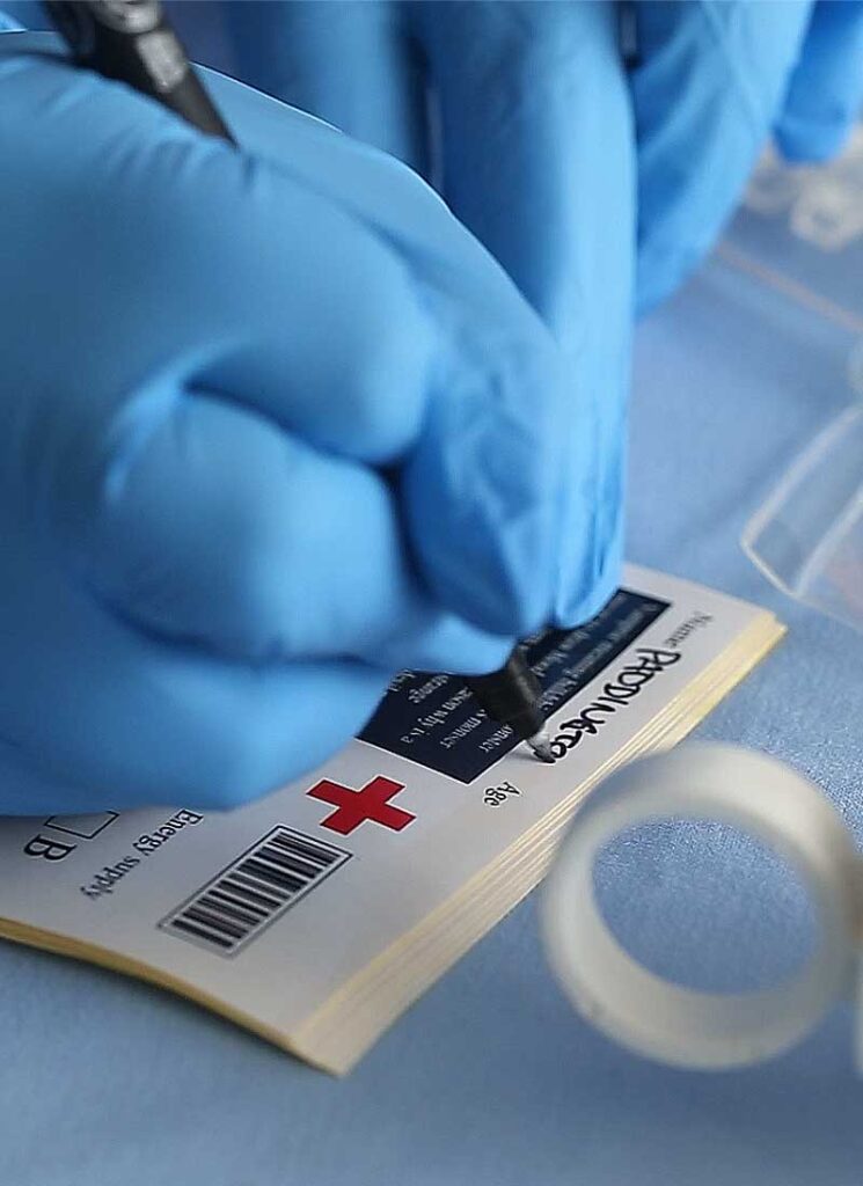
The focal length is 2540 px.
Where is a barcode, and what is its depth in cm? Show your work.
Position in the image: (254, 890)
Opposite edges: (181, 937), (330, 844)
Apparent span = sqrt((330 - 181)^2 + (937 - 844)^2) = 176 px
Physical span ≈ 2.1 cm
Distance from the camera = focal length * physical span / apparent span = 2540 * 2.1 / 176 = 30.3 cm
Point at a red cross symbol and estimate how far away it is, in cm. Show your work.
Position in the image: (361, 804)
Opposite edges: (307, 792), (415, 817)
Apparent span = sqrt((415 - 307)^2 + (817 - 792)^2) = 111 px
Physical span ≈ 1.4 cm
Distance from the camera = focal length * physical span / apparent span = 2540 * 1.4 / 111 = 32.0 cm
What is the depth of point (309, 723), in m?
0.288
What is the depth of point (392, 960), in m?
0.292
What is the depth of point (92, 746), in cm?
28.3
